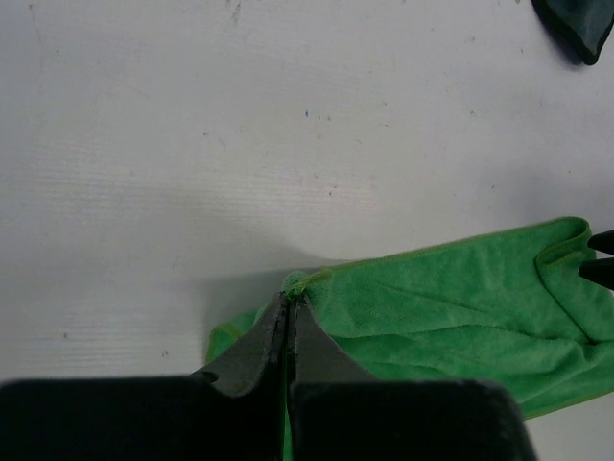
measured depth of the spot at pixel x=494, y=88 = 345 millimeters
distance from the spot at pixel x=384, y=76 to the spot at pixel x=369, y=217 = 117 millimeters
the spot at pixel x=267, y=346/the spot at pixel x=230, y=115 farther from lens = The spot at pixel x=230, y=115
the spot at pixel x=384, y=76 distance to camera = 307 millimeters
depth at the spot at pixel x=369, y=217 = 303 millimeters
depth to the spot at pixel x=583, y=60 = 363 millimeters
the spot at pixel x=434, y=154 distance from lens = 323 millimeters
